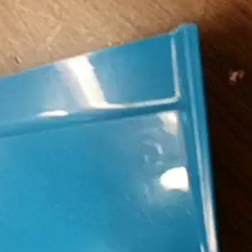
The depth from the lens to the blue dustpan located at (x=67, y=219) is 117 millimetres.
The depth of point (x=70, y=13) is 109 millimetres.
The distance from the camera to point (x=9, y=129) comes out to 118 millimetres.
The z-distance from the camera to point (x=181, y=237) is 104 millimetres.
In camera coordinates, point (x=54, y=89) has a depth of 108 millimetres.
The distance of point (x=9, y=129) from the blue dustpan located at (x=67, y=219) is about 29 millimetres.
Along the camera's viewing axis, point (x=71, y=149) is 110 millimetres out.
